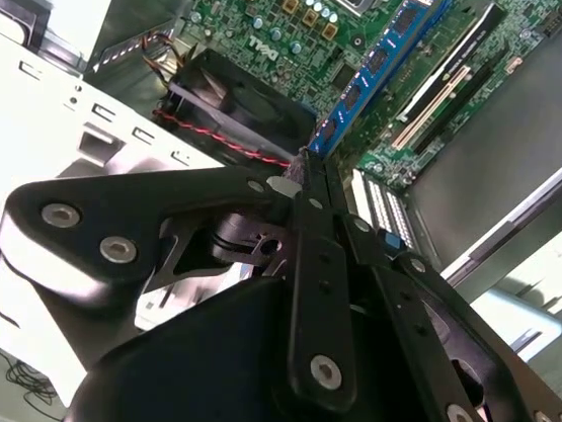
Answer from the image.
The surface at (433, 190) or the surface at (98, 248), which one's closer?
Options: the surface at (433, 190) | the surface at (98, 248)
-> the surface at (98, 248)
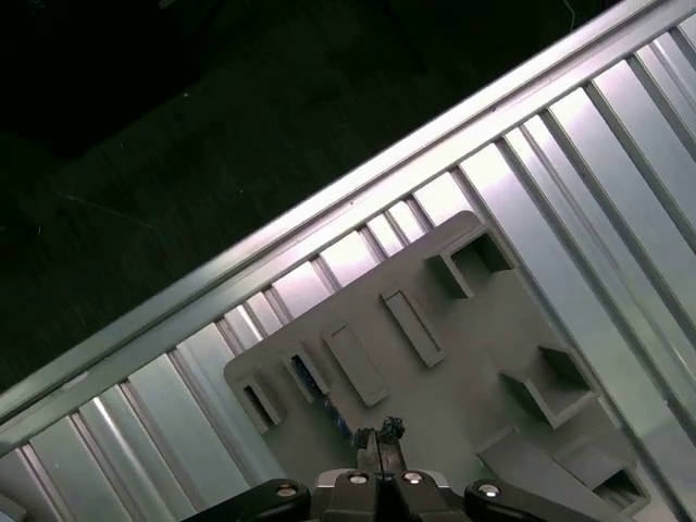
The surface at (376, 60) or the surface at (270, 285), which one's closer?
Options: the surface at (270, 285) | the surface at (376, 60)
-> the surface at (270, 285)
